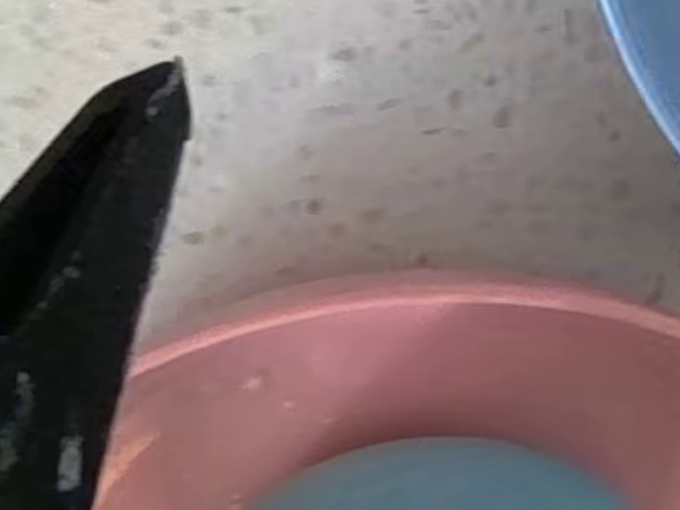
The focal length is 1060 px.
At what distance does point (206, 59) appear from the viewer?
0.173m

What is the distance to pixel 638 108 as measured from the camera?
18.5cm

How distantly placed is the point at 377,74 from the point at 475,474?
0.073 metres

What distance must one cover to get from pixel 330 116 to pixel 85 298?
0.303ft

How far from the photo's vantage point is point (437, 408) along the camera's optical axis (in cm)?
19.9

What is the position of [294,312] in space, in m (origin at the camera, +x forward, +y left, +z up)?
(0.171, 0.007, -0.009)

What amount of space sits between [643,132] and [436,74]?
4.1 centimetres

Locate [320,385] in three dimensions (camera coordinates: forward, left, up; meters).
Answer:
(0.192, 0.003, -0.023)

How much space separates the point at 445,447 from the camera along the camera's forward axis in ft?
0.655

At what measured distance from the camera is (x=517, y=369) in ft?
0.633

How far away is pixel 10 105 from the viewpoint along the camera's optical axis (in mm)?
175

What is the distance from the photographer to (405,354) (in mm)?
188

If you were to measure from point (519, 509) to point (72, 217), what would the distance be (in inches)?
4.52

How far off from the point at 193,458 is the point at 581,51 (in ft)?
0.331

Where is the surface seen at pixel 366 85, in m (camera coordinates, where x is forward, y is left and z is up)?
(0.177, -0.005, 0.029)

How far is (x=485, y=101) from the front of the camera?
18.1 centimetres

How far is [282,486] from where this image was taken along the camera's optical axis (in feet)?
0.670
